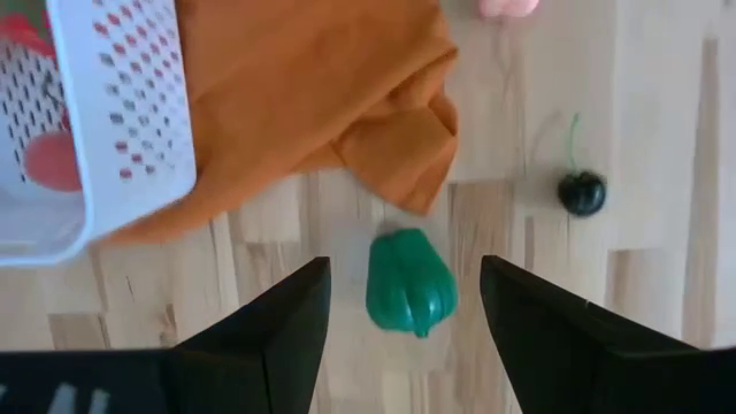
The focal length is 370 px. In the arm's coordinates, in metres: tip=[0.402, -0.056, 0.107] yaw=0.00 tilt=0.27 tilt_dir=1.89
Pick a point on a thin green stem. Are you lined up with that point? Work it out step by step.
Thin green stem: pixel (572, 140)
Going straight down, the gripper lands at: (410, 219)
Gap right in the image ≈ 0.089 m
Gap up in the image ≈ 0.046 m
Image right, in the arm's axes = (cos(yaw), sin(yaw)) = (cos(0.00), sin(0.00)) = (1.000, 0.000)
Image up, in the arm's axes = (-sin(yaw), cos(yaw)) = (0.000, 1.000)
Move = gap right · image right + gap up · image up = 0.089 · (1.000, 0.000) + 0.046 · (0.000, 1.000) = (0.089, 0.046) m
New position = tip + move = (0.402, -0.056) + (0.089, 0.046) = (0.491, -0.010) m
Distance to move = √(0.089² + 0.046²) = 0.100 m
Lined up (within 0.02 m)? 0.100 ≥ 0.02, so no
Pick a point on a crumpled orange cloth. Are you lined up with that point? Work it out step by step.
Crumpled orange cloth: pixel (311, 79)
Going straight down, the gripper lands at: (410, 219)
Gap right in the image ≈ -0.053 m
Gap up in the image ≈ 0.077 m
Image right, in the arm's axes = (cos(yaw), sin(yaw)) = (cos(0.00), sin(0.00)) = (1.000, 0.000)
Image up, in the arm's axes = (-sin(yaw), cos(yaw)) = (0.000, 1.000)
Move = gap right · image right + gap up · image up = -0.053 · (1.000, 0.000) + 0.077 · (0.000, 1.000) = (-0.053, 0.077) m
New position = tip + move = (0.402, -0.056) + (-0.053, 0.077) = (0.349, 0.021) m
Distance to move = √((-0.053)² + 0.077²) = 0.093 m
Lined up (within 0.02 m)? 0.093 ≥ 0.02, so no
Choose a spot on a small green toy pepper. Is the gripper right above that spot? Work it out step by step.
Small green toy pepper: pixel (411, 282)
Going straight down, the gripper lands at: (410, 219)
Gap right in the image ≈ 0.001 m
Gap up in the image ≈ -0.026 m
Image right, in the arm's axes = (cos(yaw), sin(yaw)) = (cos(0.00), sin(0.00)) = (1.000, 0.000)
Image up, in the arm's axes = (-sin(yaw), cos(yaw)) = (0.000, 1.000)
Move = gap right · image right + gap up · image up = 0.001 · (1.000, 0.000) + (-0.026) · (0.000, 1.000) = (0.001, -0.026) m
New position = tip + move = (0.402, -0.056) + (0.001, -0.026) = (0.403, -0.082) m
Distance to move = √(0.001² + (-0.026)²) = 0.026 m
Lined up (within 0.02 m)? 0.026 ≥ 0.02, so no
